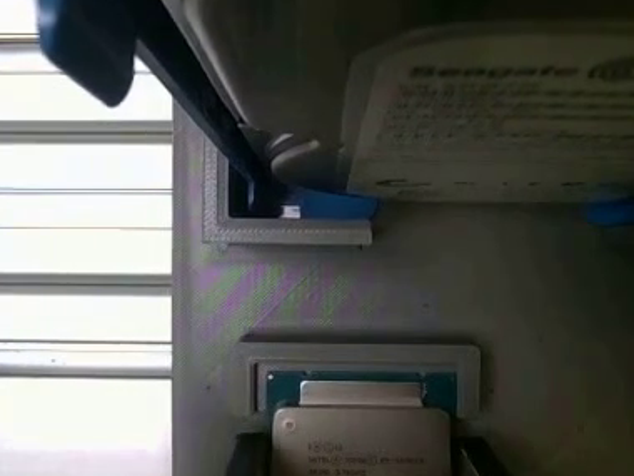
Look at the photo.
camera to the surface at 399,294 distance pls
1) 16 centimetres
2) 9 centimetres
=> 1)
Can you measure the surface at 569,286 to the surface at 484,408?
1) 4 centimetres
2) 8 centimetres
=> 1)
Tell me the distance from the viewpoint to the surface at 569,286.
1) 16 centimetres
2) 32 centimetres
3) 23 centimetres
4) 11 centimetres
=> 1)
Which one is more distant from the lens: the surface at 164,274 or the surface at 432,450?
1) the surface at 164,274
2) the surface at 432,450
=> 1)
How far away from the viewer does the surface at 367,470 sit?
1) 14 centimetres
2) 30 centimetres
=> 1)
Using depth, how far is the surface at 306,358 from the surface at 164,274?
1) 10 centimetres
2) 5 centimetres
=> 2)
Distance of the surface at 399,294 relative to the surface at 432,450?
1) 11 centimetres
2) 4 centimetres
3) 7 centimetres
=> 2)
